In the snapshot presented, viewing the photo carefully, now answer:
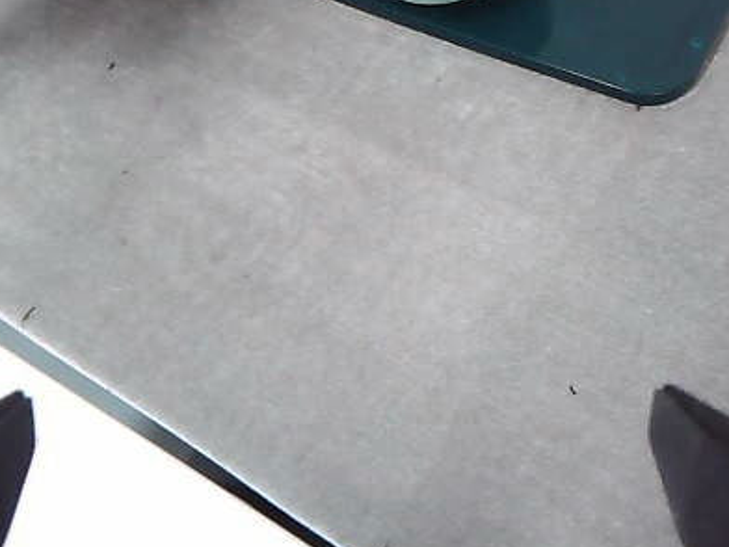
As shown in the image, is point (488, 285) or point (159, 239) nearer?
point (488, 285)

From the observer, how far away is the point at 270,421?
1.287ft

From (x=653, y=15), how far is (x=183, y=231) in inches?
10.68

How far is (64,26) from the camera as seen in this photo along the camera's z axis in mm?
512

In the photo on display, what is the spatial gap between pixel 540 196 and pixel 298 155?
0.129m

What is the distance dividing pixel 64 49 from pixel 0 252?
0.137m

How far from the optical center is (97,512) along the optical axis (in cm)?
39.2

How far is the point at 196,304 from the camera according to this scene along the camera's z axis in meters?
0.422

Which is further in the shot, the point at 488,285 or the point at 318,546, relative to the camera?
the point at 488,285

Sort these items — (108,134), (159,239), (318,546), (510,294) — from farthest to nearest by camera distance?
(108,134), (159,239), (510,294), (318,546)

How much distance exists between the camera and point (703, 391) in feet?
1.196

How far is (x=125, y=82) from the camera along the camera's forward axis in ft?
1.595

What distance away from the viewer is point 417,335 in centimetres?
39.6

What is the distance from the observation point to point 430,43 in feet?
1.509

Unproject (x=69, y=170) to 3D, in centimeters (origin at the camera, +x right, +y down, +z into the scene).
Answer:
(-16.6, -5.8, 46.7)

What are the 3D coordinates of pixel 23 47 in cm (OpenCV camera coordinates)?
(-21.3, -14.1, 51.1)

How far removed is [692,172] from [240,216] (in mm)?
225

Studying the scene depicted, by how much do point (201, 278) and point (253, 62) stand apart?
135 mm

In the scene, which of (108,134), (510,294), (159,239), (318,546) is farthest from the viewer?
(108,134)

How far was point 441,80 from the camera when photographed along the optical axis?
0.449m

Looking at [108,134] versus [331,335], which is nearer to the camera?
[331,335]

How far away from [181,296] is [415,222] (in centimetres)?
12.4

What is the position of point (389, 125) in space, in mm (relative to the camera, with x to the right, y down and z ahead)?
(13, -79, 444)
